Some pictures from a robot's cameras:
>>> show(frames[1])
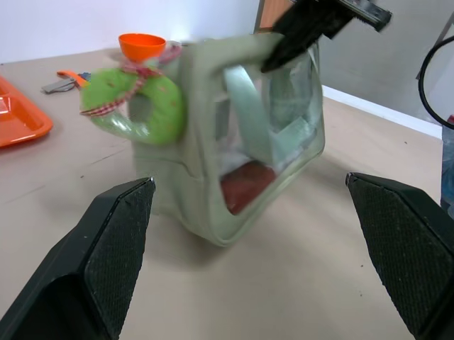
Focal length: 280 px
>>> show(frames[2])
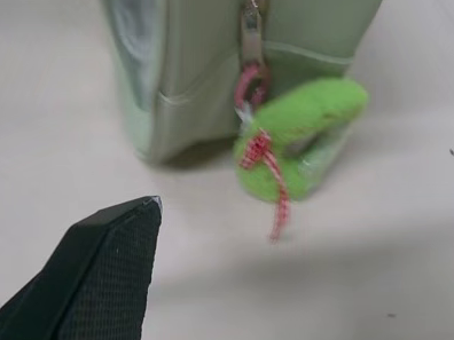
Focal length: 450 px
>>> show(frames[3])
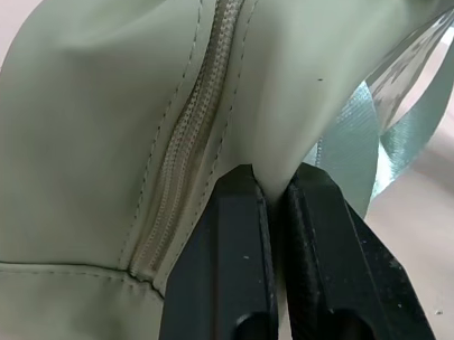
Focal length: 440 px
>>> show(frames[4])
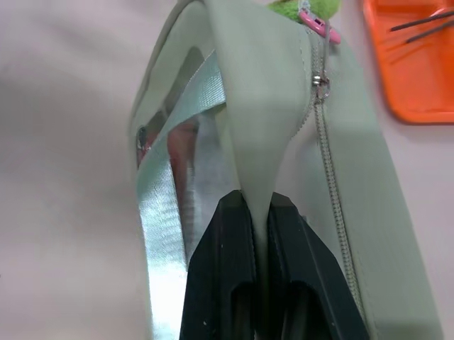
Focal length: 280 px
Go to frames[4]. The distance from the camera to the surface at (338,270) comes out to 63 mm.
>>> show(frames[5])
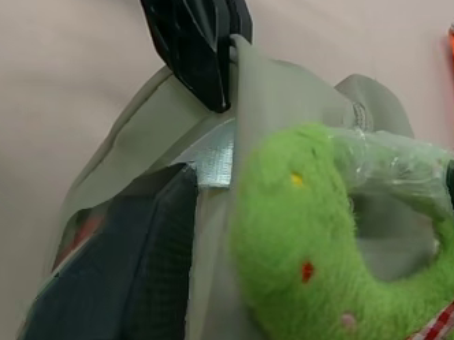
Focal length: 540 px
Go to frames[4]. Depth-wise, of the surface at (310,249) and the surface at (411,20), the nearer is the surface at (310,249).
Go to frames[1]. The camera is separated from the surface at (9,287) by 210 mm.
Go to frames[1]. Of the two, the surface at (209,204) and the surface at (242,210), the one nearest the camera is the surface at (209,204).
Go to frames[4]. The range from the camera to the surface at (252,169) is 75 mm.
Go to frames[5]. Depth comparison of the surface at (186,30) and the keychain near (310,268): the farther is the surface at (186,30).
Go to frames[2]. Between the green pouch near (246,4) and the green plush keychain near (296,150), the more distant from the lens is the green plush keychain.
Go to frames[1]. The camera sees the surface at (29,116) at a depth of 384 mm.
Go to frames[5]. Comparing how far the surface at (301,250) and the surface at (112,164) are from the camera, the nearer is the surface at (301,250).
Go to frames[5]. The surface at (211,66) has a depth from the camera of 156 mm.
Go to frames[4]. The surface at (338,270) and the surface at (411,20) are 456 mm apart.
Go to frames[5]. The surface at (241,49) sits 152 mm from the camera.
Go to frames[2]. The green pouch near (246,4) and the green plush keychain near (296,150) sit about 73 mm from each other.
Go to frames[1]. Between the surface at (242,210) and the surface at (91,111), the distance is 153 mm.
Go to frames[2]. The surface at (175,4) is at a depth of 152 mm.
